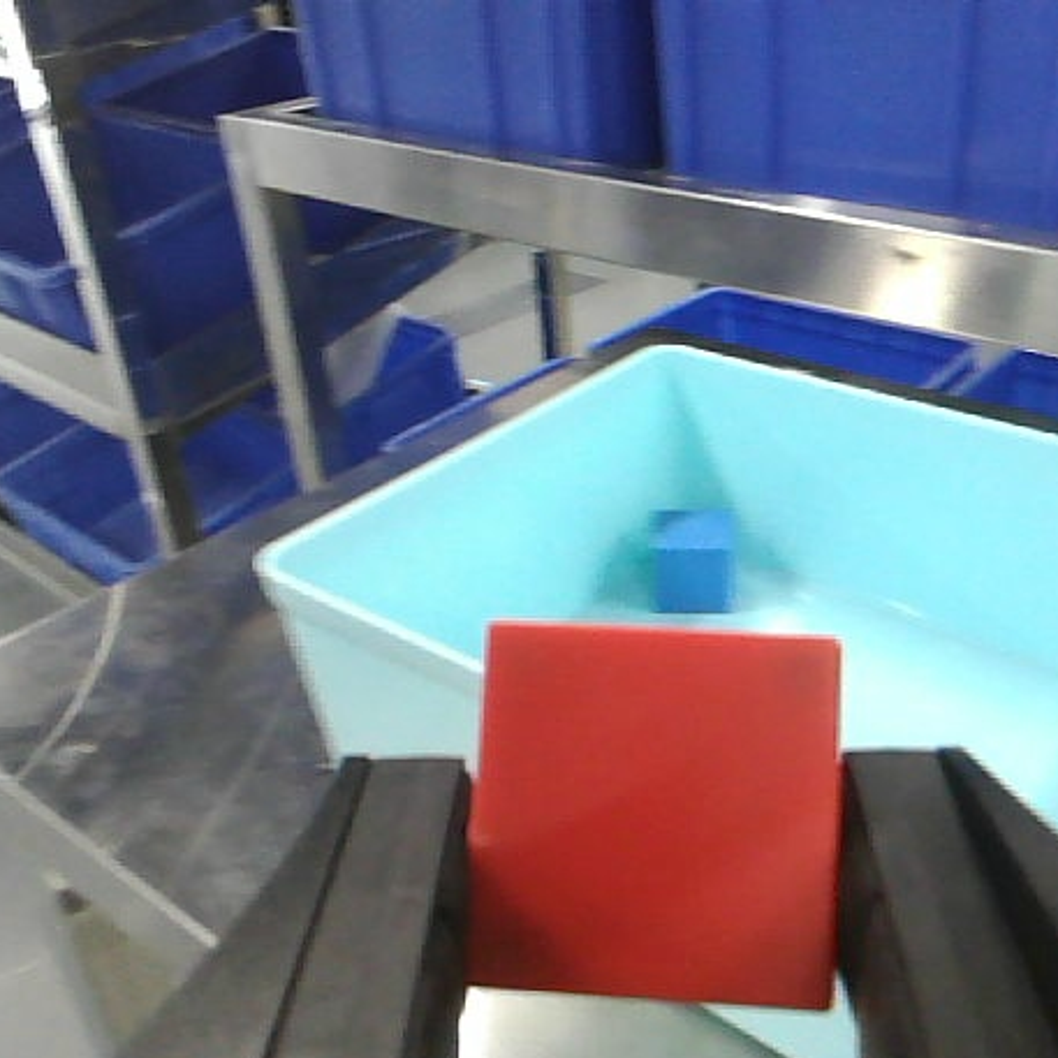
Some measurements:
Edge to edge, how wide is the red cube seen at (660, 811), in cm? 3.5
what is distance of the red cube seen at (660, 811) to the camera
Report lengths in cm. 10.8
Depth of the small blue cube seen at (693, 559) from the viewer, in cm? 48.8
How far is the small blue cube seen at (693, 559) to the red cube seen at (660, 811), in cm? 38.1
